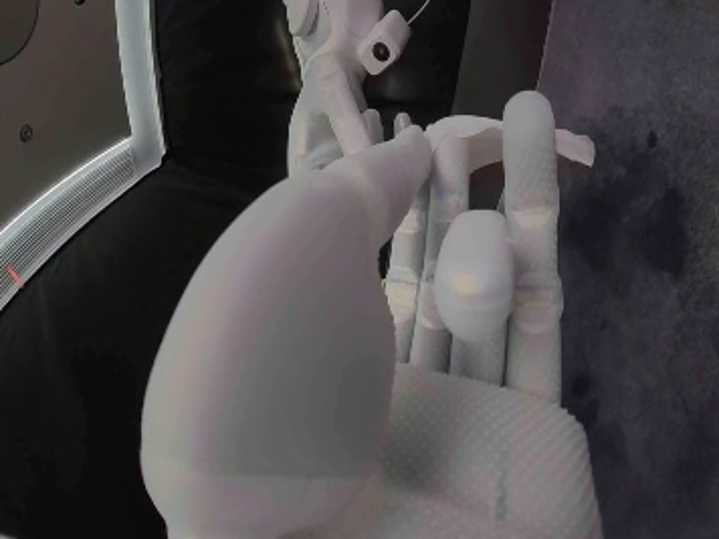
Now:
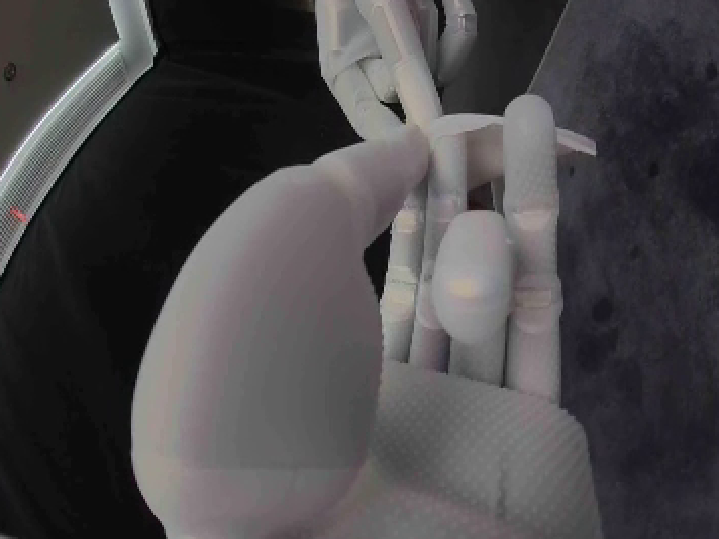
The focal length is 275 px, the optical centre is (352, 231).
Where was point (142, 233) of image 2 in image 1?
[135, 325]
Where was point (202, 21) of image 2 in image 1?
[210, 132]
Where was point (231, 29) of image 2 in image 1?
[236, 143]
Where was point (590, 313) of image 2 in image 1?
[570, 392]
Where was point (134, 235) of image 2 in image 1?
[126, 325]
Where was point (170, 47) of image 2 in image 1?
[178, 151]
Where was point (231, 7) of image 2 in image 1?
[237, 122]
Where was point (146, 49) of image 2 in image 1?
[155, 149]
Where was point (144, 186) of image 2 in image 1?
[141, 280]
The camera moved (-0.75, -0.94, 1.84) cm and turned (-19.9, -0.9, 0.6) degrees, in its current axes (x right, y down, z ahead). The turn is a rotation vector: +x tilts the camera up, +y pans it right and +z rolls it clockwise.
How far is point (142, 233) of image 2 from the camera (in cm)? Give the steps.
Match in image 1: (135, 325)
Lens distortion: too large to triangulate
Estimated depth ≈ 79.4 cm
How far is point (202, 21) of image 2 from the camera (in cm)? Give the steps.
Match in image 1: (210, 132)
Lens distortion: too large to triangulate
Estimated depth ≈ 102.1 cm
